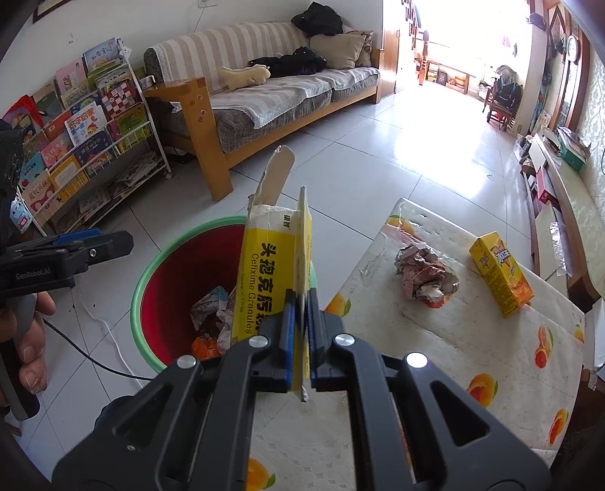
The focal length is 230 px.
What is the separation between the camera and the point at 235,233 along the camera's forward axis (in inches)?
13.57

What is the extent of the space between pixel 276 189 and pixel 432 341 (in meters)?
0.251

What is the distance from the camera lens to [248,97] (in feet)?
3.345

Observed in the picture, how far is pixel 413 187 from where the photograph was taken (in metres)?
1.105

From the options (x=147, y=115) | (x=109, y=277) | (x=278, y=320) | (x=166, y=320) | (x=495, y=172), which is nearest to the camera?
(x=278, y=320)

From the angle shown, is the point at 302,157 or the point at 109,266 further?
the point at 302,157

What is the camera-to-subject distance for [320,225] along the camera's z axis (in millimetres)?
955

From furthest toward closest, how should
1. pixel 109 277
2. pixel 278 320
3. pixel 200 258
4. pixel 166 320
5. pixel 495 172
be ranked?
1. pixel 495 172
2. pixel 109 277
3. pixel 200 258
4. pixel 166 320
5. pixel 278 320

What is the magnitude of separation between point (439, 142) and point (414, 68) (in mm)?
2215

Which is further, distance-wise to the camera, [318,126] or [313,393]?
[318,126]

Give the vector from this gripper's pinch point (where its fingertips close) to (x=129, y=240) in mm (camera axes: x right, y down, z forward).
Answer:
(-126, -34, 7)

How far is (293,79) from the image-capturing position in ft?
4.039

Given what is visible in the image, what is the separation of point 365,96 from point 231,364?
2.170 meters

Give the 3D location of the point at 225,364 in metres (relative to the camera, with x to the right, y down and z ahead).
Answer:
(-0.024, 0.041, 0.063)

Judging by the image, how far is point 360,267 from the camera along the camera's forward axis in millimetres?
306

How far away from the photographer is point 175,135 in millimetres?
1149

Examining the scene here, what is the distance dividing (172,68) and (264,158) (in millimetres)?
823

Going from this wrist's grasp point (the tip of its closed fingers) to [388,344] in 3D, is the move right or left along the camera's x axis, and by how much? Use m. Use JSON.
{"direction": "right", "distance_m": 0.101}

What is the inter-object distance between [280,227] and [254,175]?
3.728 feet

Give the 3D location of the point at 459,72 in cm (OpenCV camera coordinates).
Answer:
(301.6, -311.6, 277.9)

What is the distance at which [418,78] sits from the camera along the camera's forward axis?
2.808m

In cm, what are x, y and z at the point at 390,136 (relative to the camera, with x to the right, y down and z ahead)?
(64.1, -72.2, 147.9)

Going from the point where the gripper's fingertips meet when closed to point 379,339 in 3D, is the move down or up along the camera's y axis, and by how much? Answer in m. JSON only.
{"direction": "down", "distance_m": 0.083}

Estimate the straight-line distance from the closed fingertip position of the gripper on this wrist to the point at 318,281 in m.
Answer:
0.673

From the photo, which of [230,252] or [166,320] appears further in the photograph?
[230,252]

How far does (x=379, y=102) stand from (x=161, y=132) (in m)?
1.995

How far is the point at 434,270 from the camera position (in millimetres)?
230
